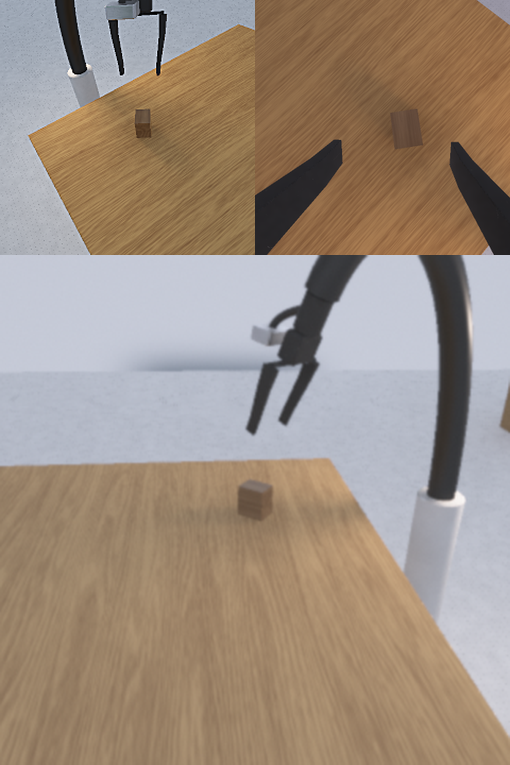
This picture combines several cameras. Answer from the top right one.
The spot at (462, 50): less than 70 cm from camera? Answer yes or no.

Yes

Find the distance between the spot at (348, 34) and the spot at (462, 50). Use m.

About 0.218 m apart.

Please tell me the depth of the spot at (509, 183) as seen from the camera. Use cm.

Looks like 27.0 cm.

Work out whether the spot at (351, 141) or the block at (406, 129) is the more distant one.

I'd go with the spot at (351, 141).

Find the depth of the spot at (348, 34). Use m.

Maybe 0.334 m.

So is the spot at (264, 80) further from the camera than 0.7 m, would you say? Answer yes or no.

No

